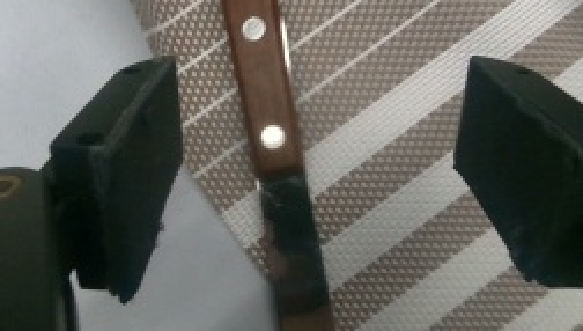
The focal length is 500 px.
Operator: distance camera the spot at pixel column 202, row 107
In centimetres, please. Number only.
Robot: 13.3
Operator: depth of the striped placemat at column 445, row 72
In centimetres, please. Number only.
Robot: 13.3
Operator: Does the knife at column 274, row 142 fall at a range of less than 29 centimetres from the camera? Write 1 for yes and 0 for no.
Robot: 1
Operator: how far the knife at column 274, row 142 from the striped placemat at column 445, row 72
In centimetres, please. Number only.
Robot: 4.9
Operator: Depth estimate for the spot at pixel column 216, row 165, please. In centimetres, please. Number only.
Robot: 13.3
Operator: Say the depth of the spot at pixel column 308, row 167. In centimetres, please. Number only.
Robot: 13.3
